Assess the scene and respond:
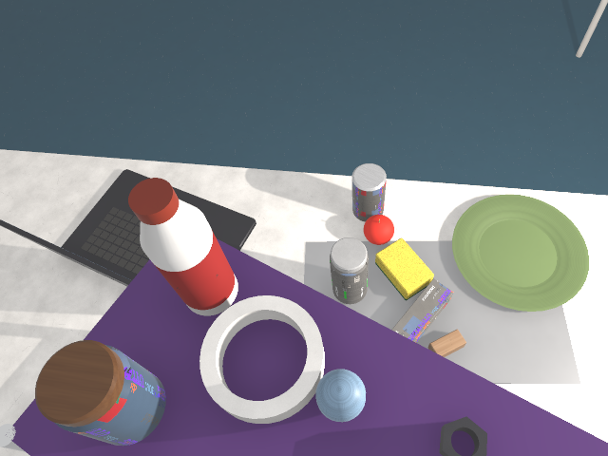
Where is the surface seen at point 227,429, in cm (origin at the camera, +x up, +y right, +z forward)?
(-16.4, -6.2, 40.5)

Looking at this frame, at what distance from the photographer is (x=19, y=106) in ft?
8.397

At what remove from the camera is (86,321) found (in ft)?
3.206

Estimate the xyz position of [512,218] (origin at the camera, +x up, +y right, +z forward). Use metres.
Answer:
(0.018, 0.427, 0.995)

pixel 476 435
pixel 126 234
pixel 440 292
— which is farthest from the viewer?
pixel 126 234

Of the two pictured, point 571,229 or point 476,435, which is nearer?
point 476,435

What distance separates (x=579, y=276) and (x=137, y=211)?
0.859 m

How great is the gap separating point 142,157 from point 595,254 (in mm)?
1939

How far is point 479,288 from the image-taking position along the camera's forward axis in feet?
3.003

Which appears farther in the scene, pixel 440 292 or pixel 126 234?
pixel 126 234

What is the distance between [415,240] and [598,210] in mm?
385

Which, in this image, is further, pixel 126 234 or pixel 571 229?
pixel 126 234

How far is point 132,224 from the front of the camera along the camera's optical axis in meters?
1.067

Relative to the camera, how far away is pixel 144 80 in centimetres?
257.9

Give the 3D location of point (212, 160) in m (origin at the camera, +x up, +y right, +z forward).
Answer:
(0.309, -0.417, 2.270)

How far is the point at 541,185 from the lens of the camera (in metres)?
2.038

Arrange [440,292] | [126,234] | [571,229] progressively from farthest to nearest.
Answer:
[126,234]
[571,229]
[440,292]

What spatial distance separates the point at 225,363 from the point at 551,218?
0.799m

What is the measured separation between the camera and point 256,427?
0.403 m

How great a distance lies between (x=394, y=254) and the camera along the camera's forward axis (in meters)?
0.942

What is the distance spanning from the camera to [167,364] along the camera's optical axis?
43.7 cm

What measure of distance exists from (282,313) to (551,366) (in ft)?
2.095

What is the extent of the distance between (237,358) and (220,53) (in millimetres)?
2460
